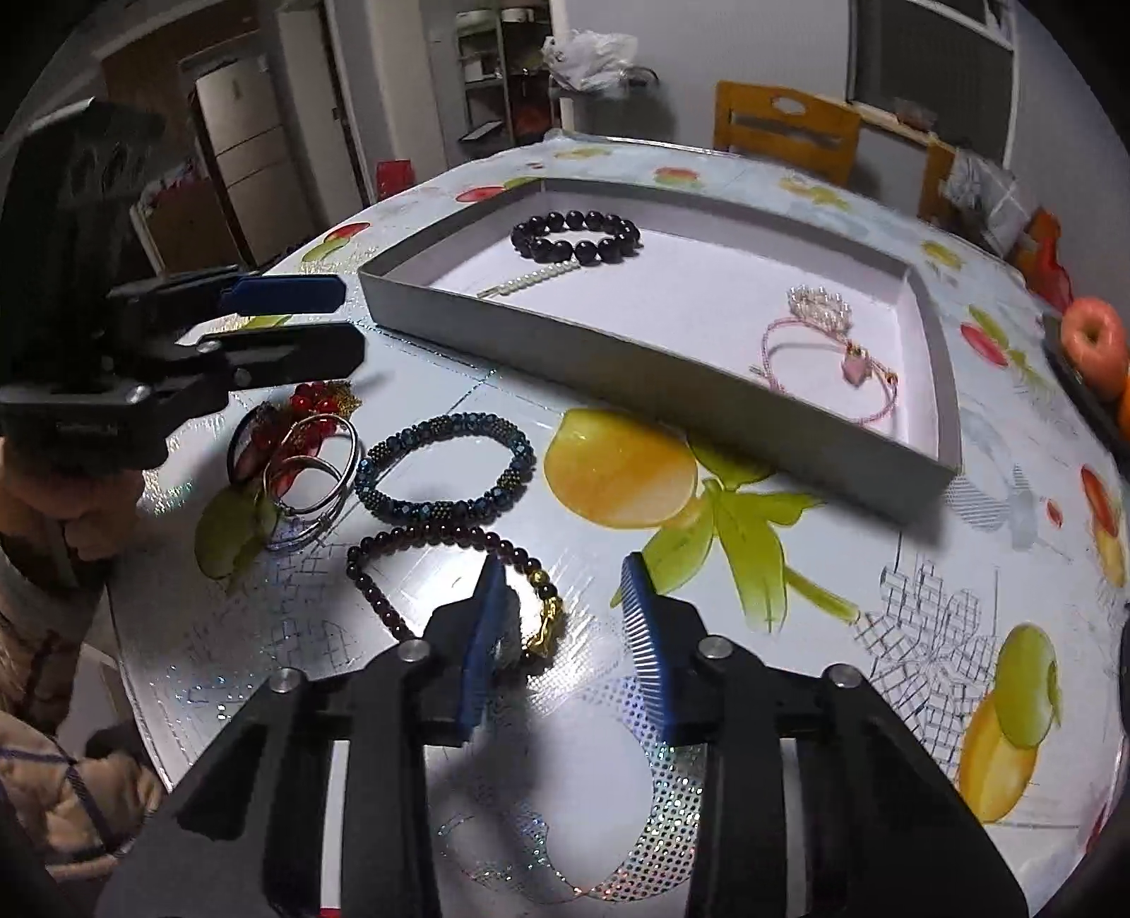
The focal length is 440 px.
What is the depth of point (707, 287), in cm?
23.0
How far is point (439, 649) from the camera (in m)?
0.079
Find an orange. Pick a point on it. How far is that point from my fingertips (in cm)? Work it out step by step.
Where the fingertips would meet: at (563, 583), depth ≈ 12.9 cm
Orange: at (618, 469), depth ≈ 15.5 cm
Forward = object depth - fingertip depth = 15.5 - 12.9 = 2.6 cm
Right of the fingertips ≈ 2.0 cm
Down from the fingertips ≈ -3.4 cm
Distance = √(forward² + right² + down²) = √(2.6² + 2.0² + (-3.4)²) = 4.7 cm
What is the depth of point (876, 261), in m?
0.206
